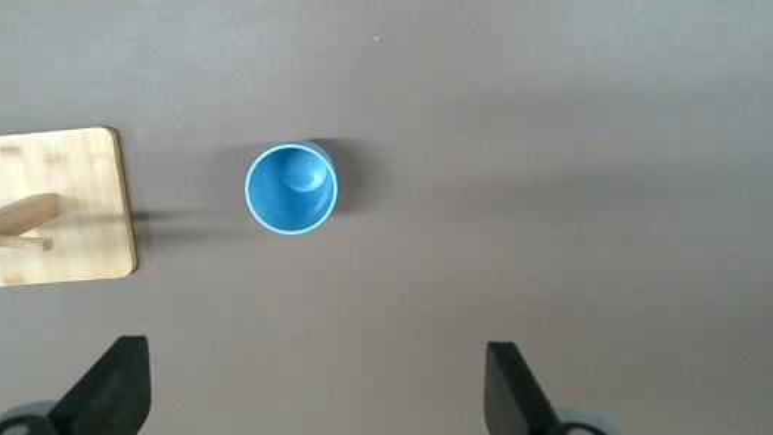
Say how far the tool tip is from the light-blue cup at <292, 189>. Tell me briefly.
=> The gap between the jaw tips and the light-blue cup at <292, 189> is about 41.7 centimeters.
